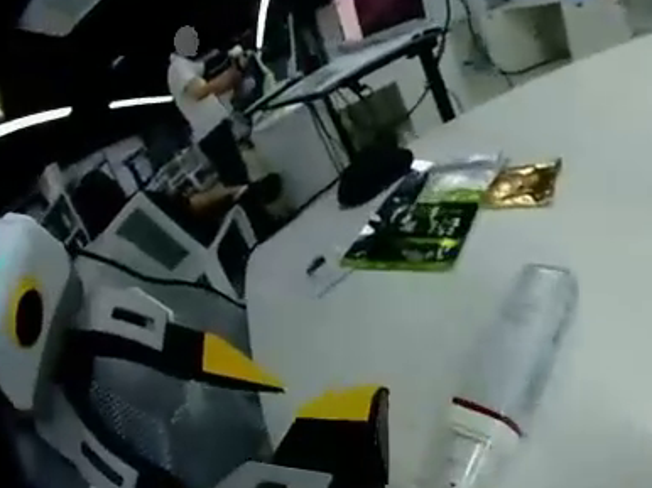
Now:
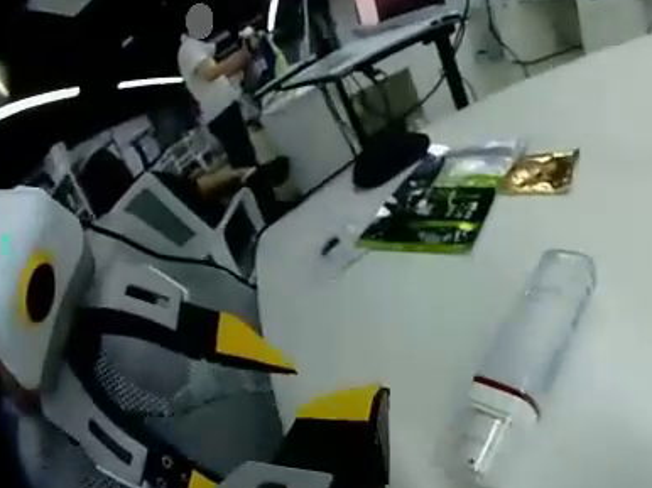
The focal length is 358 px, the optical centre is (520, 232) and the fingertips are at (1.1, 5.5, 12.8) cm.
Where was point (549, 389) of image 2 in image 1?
[530, 409]
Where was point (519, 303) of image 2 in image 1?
[499, 320]
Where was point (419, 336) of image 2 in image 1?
[403, 355]
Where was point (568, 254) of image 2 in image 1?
[549, 269]
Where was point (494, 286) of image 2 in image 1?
[475, 303]
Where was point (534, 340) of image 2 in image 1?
[514, 359]
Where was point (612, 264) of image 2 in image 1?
[595, 276]
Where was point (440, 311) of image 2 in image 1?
[422, 329]
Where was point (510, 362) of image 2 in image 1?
[490, 383]
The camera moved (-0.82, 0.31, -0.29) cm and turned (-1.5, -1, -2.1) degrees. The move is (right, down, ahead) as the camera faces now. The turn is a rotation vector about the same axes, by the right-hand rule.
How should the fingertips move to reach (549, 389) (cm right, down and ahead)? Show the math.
Match in image 1: (530, 409)
Lens distortion: too large to triangulate
Estimated depth ~ 15.4 cm
Right of the camera ~ 1.3 cm
Down from the camera ~ 7.3 cm
From the fingertips = (right, down, depth) - fingertips = (1.3, 7.3, 15.4) - (1.1, 5.5, 12.8) = (0.2, 1.8, 2.6) cm
If I closed now, would that point be between the fingertips? no
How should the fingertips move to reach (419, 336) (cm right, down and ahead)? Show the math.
Match in image 1: (403, 355)
Lens distortion: too large to triangulate
Estimated depth ~ 19.3 cm
Right of the camera ~ -5.8 cm
Down from the camera ~ 6.0 cm
From the fingertips = (right, down, depth) - fingertips = (-5.8, 6.0, 19.3) - (1.1, 5.5, 12.8) = (-6.9, 0.5, 6.5) cm
If I closed now, would that point be between the fingertips? no
